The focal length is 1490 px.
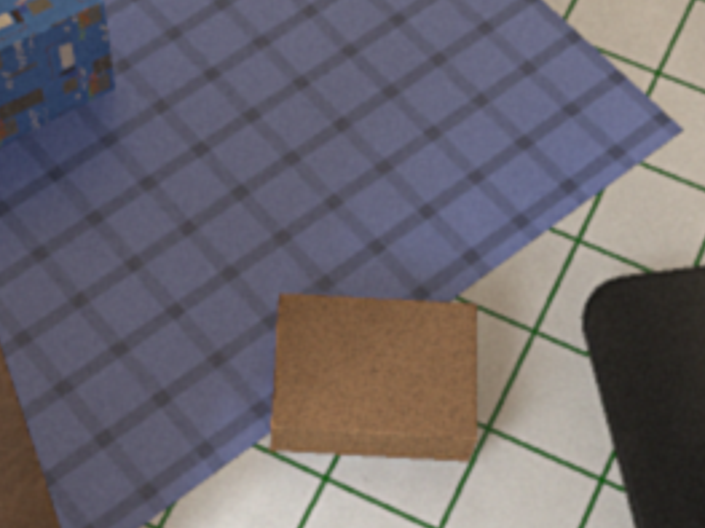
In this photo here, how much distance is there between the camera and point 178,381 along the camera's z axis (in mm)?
727

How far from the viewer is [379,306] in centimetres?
72.1

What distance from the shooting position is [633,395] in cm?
73.0

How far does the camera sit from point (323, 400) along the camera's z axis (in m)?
0.694

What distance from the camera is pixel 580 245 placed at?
0.781 meters

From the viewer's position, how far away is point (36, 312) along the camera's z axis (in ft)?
2.429
